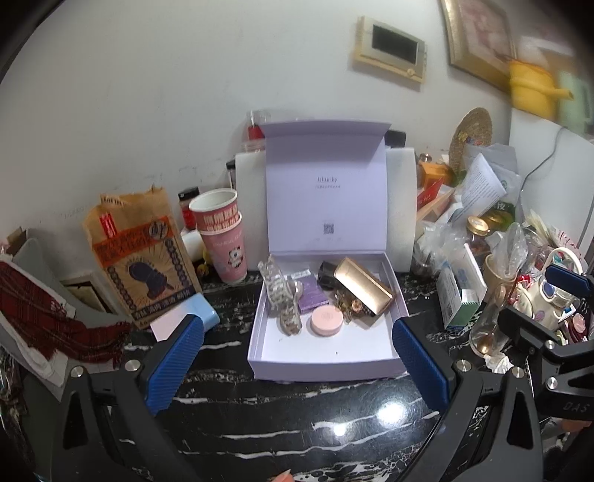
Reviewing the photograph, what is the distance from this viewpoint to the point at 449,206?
382 millimetres

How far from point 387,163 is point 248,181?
0.267 metres

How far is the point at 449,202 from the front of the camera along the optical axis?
0.380m

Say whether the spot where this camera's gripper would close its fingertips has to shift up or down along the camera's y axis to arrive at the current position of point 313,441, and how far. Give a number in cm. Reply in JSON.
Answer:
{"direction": "down", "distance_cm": 20.7}

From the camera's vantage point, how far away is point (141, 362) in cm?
6.5

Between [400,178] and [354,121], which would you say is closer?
[354,121]

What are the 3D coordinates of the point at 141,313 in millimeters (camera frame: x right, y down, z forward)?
(-287, 117, 341)

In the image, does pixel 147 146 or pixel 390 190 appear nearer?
pixel 390 190

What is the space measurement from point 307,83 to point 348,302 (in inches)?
21.02

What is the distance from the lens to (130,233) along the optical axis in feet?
0.920

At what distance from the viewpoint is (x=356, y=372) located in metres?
0.267

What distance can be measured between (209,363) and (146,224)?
0.238 meters

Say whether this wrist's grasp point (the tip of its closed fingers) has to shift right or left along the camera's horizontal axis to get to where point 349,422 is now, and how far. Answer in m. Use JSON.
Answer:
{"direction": "right", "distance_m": 0.071}

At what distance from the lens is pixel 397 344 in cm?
10.2

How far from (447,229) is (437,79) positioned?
1.866 feet

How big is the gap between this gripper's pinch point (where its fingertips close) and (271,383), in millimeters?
225

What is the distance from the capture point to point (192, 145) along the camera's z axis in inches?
20.39

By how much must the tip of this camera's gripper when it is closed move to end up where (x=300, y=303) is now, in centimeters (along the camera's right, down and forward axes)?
(0.8, 5.6, 25.5)

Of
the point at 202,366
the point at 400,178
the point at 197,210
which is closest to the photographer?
the point at 202,366

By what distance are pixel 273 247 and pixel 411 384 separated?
1.120 feet

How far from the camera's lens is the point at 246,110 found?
494mm

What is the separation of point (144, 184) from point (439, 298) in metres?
0.800

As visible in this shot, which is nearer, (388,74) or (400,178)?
(400,178)

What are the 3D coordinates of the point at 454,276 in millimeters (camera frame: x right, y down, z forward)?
(279, 45, 330)

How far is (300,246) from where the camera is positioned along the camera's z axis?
43.1 cm

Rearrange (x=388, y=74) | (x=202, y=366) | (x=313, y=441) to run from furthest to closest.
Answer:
1. (x=388, y=74)
2. (x=202, y=366)
3. (x=313, y=441)

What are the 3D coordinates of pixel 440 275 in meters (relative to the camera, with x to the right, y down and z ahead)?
(0.292, 0.050, 0.395)
